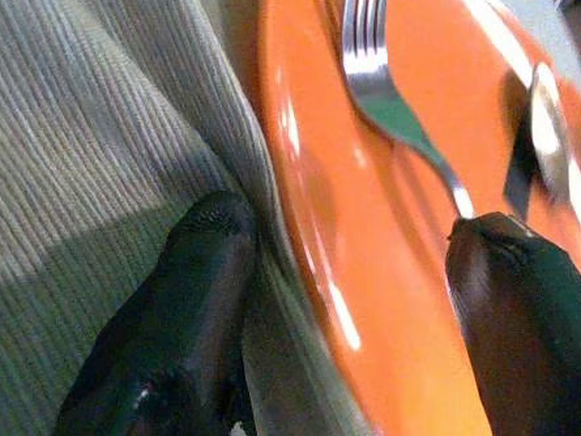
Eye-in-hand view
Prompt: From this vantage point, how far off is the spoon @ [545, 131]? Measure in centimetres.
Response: 23.1

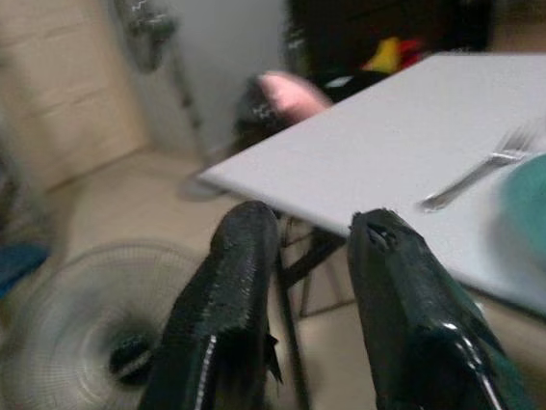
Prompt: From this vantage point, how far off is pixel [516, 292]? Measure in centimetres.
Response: 28.2

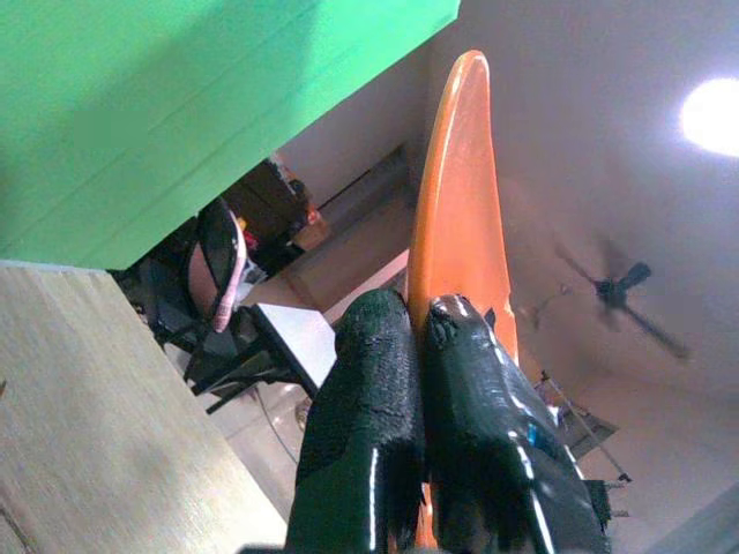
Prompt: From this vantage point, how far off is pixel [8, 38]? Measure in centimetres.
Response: 22.3

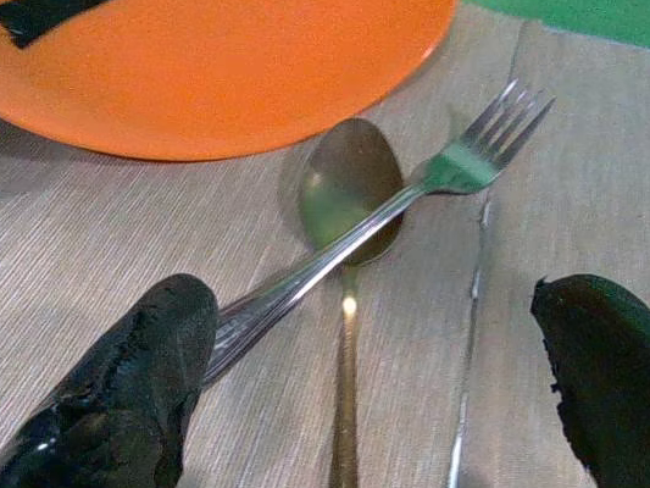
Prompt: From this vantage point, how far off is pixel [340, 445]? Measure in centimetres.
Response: 14.3

